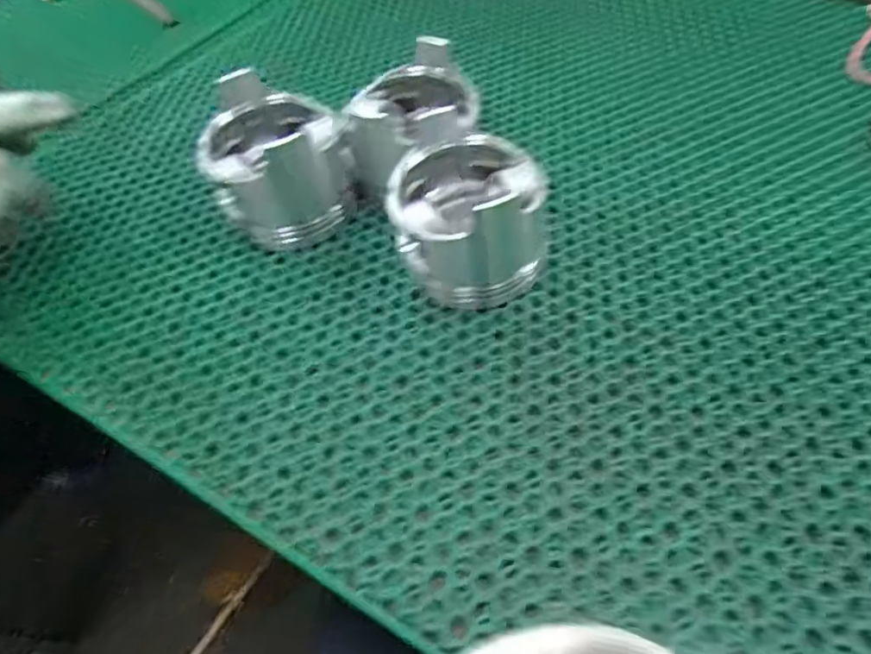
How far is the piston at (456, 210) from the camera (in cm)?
34.6
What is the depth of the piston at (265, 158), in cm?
38.4
